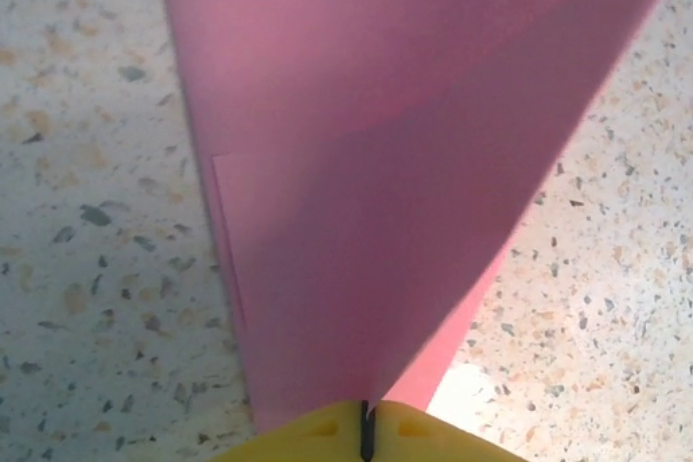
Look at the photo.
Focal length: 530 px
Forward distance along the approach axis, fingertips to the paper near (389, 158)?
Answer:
4.4 cm
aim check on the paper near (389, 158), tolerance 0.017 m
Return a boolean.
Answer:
false
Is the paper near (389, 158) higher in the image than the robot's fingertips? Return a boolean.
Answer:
true
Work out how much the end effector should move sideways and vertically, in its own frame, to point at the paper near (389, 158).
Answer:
right: 0.4 cm and up: 3.6 cm
